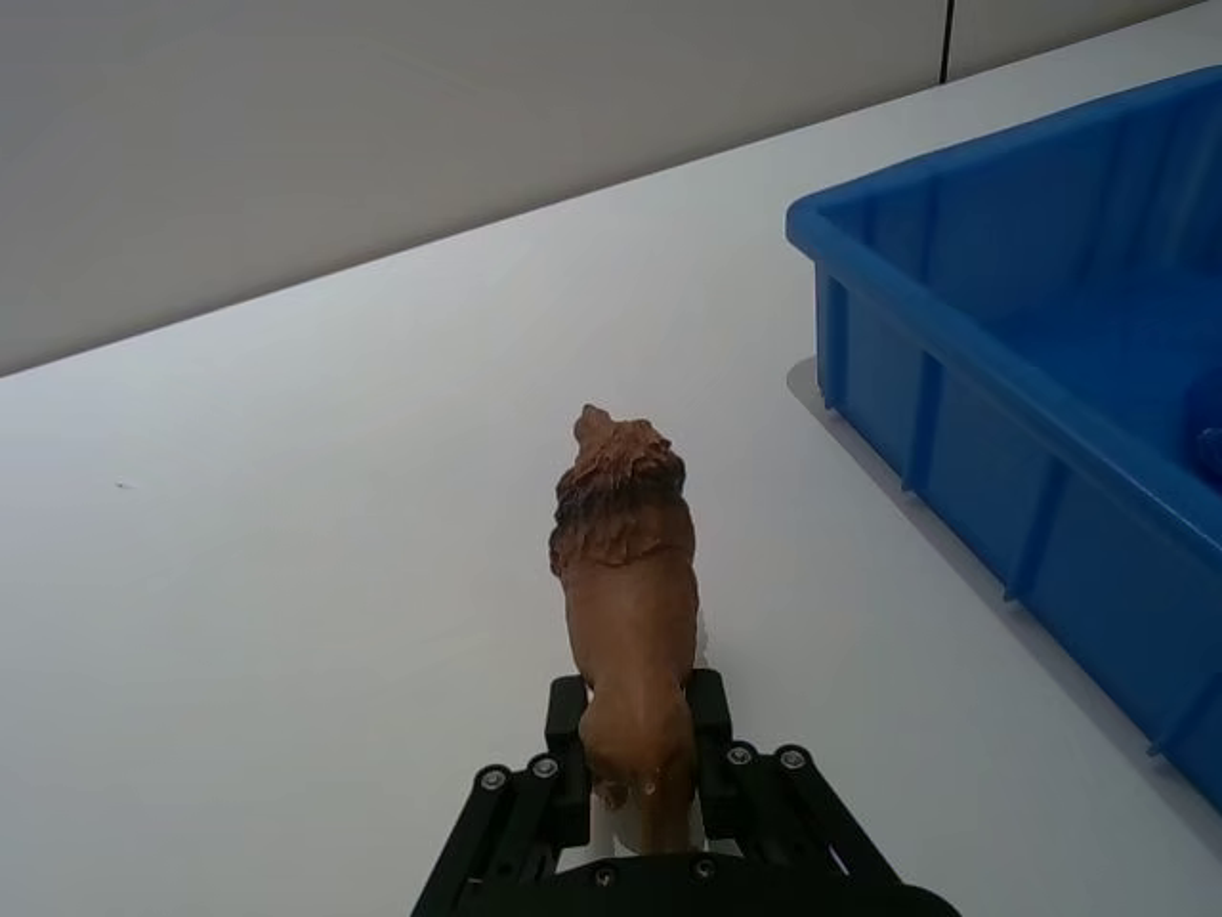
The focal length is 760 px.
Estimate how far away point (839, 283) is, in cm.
22.4
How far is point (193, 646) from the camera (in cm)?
23.9
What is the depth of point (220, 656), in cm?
23.4
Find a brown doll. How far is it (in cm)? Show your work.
Pixel: (621, 545)
Opposite edges: (570, 632), (695, 624)
Size in the image = √((695 - 570)² + (632 - 624)²) = 125 px
Actual size ≈ 2.8 cm
Distance from the camera = focal length · actual size / size in the image = 760 · 2.8 / 125 = 17.0 cm
